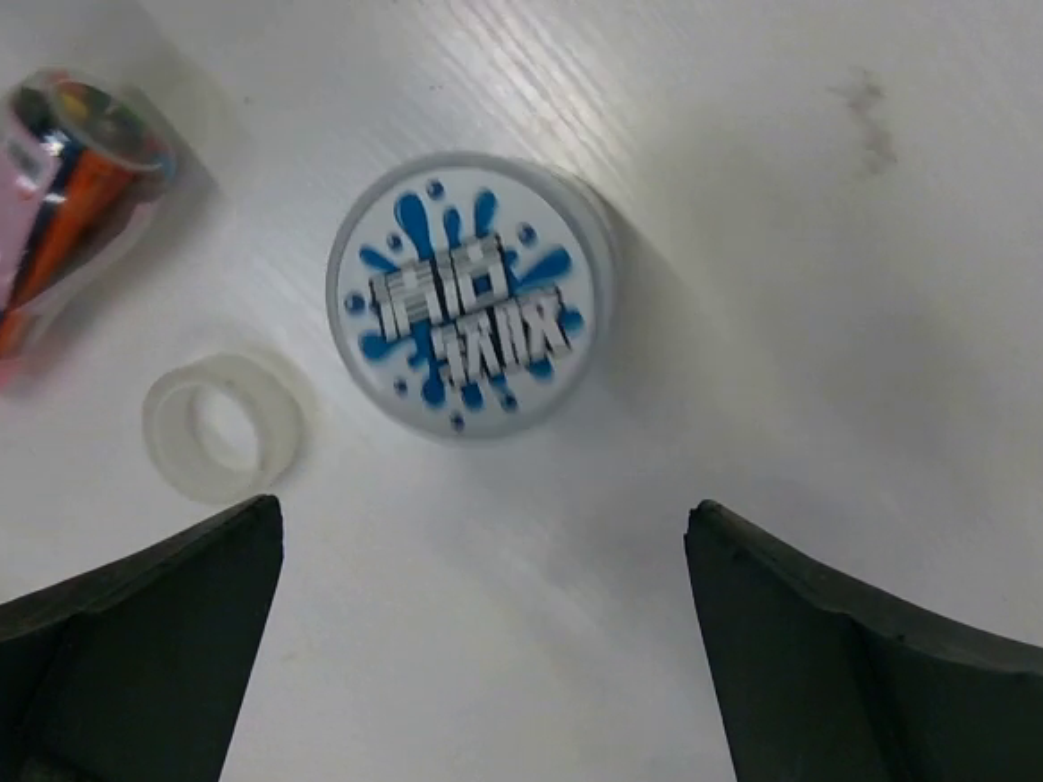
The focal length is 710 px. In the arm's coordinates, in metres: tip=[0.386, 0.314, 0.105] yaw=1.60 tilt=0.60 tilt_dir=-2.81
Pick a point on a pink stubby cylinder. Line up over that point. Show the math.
Pink stubby cylinder: pixel (61, 183)
Where the gripper would land: (545, 407)
Gap right in the picture ≈ -0.128 m
Gap up in the picture ≈ 0.069 m
Picture right, in the arm's axes = (cos(yaw), sin(yaw)) = (cos(1.60), sin(1.60)) = (-0.029, 1.000)
Picture up, in the arm's axes = (-sin(yaw), cos(yaw)) = (-1.000, -0.029)
Move = gap right * picture right + gap up * picture up = -0.128 * (-0.029, 1.000) + 0.069 * (-1.000, -0.029) = (-0.065, -0.130) m
Target = tip + move = (0.386, 0.314) + (-0.065, -0.130) = (0.321, 0.184) m
Length of the move = sqrt((-0.065)^2 + (-0.130)^2) = 0.145 m
Lined up to begin with (within 0.02 m)? 0.145 >= 0.02, so no
